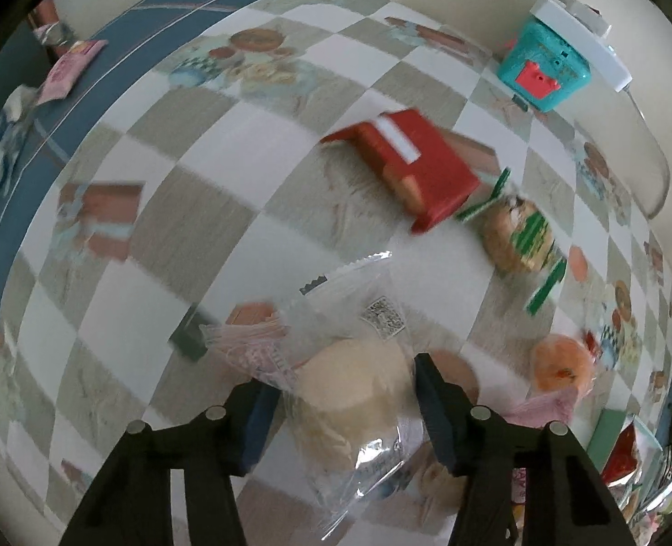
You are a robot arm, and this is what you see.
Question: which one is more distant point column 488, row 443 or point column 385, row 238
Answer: point column 385, row 238

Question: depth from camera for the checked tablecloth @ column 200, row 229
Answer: ~13.5 cm

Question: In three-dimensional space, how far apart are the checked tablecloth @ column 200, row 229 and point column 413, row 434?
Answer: ~14.3 cm

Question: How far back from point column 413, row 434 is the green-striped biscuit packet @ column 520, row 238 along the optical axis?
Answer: ~3.3 cm

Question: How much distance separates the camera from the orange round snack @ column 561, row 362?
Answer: ~12.0 cm

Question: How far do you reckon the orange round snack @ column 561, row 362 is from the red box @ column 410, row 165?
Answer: ~14.3 cm

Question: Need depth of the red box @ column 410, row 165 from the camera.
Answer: ~13.0 cm

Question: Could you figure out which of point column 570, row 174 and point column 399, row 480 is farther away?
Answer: point column 570, row 174

